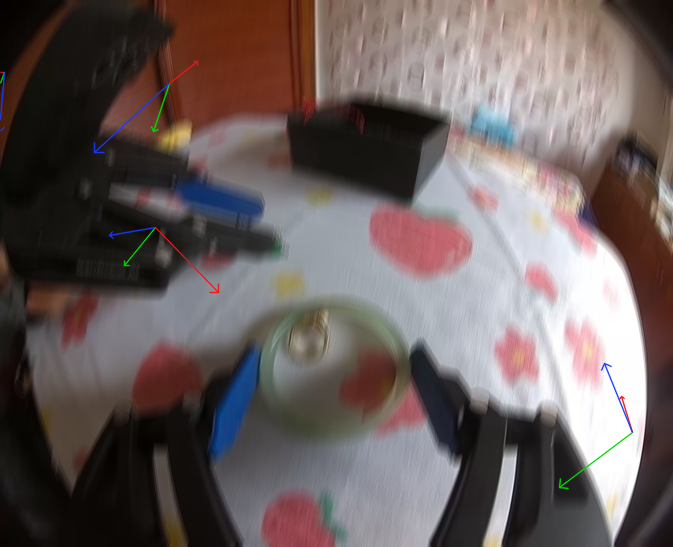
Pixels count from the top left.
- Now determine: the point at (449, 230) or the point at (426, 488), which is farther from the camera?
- The point at (449, 230).
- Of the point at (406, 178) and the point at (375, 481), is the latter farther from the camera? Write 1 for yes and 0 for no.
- 0
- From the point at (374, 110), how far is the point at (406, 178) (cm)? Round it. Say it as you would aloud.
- Fifteen centimetres.
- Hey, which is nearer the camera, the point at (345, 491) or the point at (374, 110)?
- The point at (345, 491).
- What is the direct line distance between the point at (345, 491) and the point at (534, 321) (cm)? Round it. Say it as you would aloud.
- Fifteen centimetres.
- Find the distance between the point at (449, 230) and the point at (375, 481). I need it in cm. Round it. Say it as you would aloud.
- Seventeen centimetres.
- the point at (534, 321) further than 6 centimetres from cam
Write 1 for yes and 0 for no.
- 1
